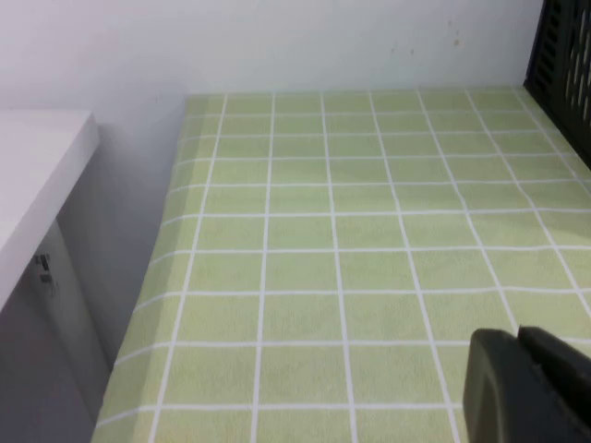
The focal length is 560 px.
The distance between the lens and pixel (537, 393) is 8.8 cm.
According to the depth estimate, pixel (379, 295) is 34.1 cm from the camera.
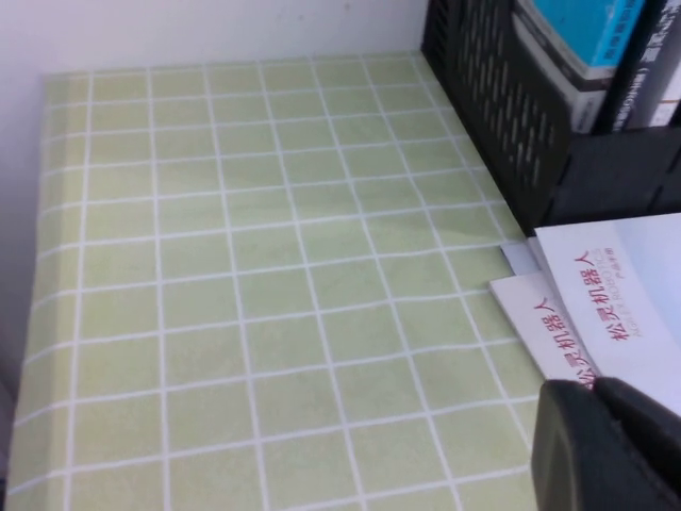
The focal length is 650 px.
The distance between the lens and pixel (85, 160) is 49.1 cm.
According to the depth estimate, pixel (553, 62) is 40.7 cm from the camera.
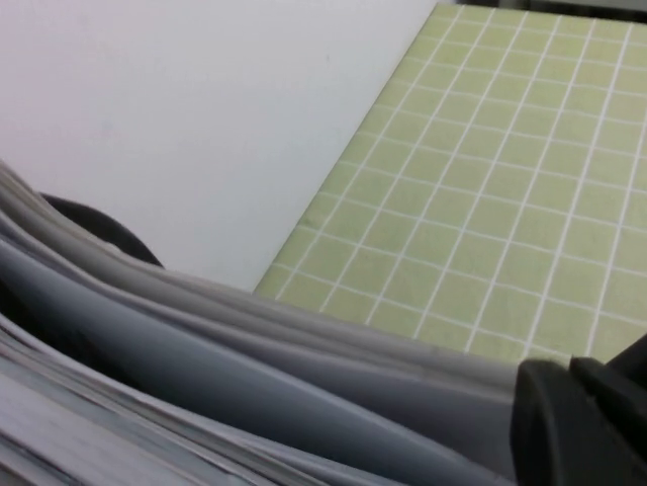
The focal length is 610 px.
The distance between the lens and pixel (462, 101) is 71.2 cm.
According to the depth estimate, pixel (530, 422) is 10.5 cm from the camera.
